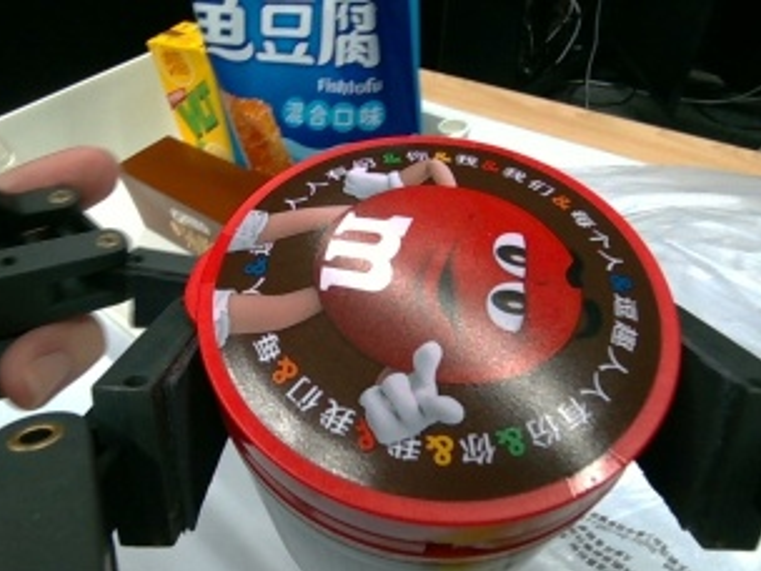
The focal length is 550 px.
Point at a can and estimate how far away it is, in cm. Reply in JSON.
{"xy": [429, 329], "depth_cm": 7.4}
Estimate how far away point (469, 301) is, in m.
0.077
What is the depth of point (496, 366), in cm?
7.1
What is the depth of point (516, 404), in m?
0.068
